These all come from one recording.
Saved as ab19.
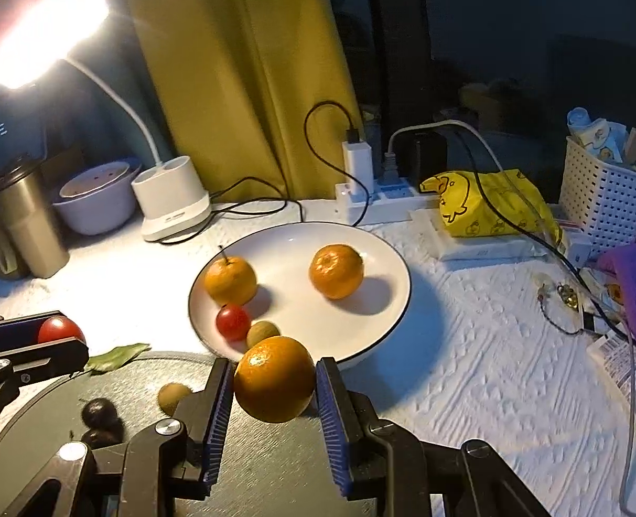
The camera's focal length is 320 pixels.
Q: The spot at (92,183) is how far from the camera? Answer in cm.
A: ~43.0 centimeters
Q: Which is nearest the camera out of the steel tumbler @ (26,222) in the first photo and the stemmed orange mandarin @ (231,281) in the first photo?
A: the stemmed orange mandarin
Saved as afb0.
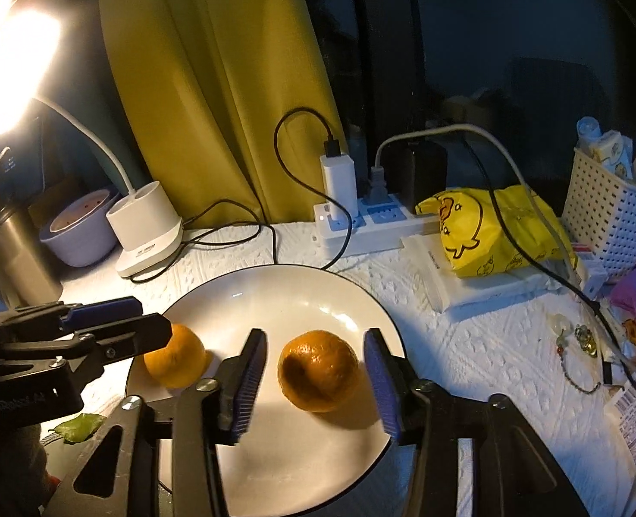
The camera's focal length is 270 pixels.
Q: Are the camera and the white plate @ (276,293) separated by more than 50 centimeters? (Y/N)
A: N
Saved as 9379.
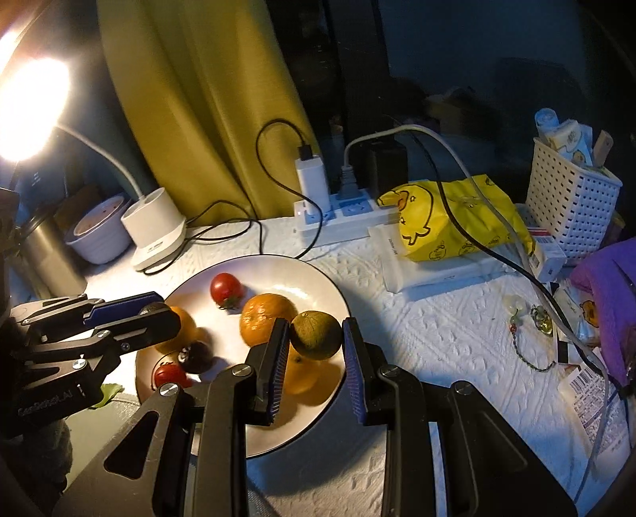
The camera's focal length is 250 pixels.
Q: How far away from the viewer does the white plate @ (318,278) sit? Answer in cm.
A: ~19.4 centimeters
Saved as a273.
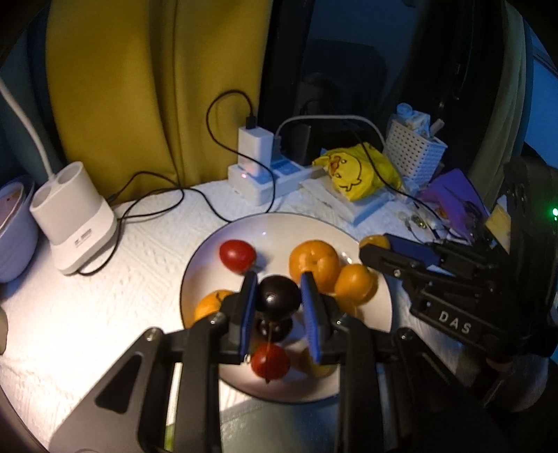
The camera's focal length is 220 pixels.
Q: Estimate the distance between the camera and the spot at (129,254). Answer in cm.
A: ~18.7 centimeters
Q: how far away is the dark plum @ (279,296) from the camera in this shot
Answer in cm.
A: ~10.6 centimeters
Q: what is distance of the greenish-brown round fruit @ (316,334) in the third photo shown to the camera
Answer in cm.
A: ~11.0 centimeters
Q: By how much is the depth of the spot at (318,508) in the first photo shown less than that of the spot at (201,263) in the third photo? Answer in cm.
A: 15.2 centimeters
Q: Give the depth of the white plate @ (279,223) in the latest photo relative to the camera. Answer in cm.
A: ~22.0 centimeters
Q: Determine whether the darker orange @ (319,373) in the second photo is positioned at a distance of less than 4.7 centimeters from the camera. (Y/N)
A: N
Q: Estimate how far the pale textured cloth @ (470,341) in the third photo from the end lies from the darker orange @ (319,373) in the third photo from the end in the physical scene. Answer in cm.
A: ~11.6 centimeters
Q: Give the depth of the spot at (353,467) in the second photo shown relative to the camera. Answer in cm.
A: ~9.3 centimeters
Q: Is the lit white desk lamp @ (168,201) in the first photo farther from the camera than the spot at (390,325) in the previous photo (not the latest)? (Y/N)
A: Y
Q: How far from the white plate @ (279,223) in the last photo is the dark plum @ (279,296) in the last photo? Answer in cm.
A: ~12.1 centimeters
